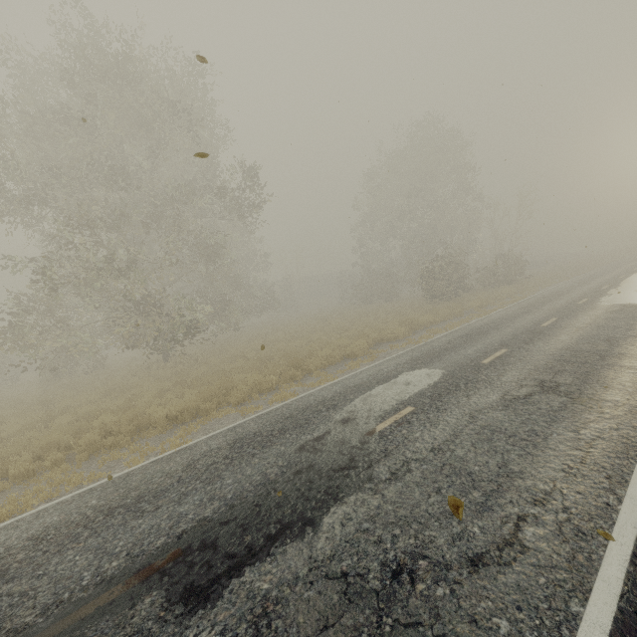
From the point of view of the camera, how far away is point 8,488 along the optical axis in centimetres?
734

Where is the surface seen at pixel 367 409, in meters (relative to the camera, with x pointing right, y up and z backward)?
(1.15, -2.13, -7.43)

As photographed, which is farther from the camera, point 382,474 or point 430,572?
point 382,474

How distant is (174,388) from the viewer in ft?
43.7

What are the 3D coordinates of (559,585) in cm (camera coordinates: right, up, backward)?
(224, -248, -296)

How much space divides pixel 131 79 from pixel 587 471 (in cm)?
1976

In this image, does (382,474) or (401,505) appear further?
(382,474)

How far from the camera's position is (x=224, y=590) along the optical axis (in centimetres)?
342

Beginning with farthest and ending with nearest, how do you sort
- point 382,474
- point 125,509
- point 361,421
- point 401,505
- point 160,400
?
point 160,400
point 361,421
point 125,509
point 382,474
point 401,505

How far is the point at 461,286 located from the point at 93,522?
27.7 m

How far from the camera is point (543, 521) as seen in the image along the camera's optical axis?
3.66m

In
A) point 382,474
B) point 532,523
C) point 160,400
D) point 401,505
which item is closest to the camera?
point 532,523

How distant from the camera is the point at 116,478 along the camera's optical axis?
655 cm

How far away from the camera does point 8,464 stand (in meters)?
7.98

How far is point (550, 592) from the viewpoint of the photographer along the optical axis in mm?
2912

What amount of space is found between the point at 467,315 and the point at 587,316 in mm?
7005

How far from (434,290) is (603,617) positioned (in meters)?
23.2

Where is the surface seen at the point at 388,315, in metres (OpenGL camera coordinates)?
(5.40, 0.27, -24.52)

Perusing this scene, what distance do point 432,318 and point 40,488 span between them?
661 inches

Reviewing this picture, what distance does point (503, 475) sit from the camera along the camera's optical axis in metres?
4.49

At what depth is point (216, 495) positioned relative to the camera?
5.16 m

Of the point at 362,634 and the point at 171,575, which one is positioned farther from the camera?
the point at 171,575
